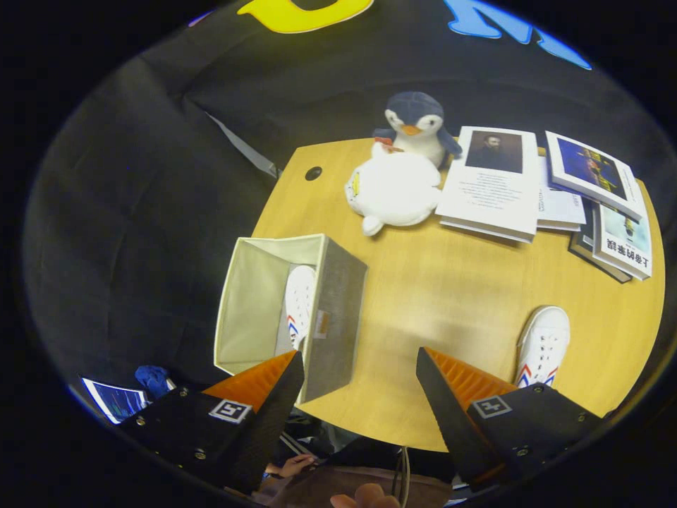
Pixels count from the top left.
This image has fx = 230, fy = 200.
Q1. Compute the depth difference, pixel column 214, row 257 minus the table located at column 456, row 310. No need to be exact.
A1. 21 inches

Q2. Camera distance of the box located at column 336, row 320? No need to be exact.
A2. 12 inches

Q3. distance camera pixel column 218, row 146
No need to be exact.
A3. 32 inches

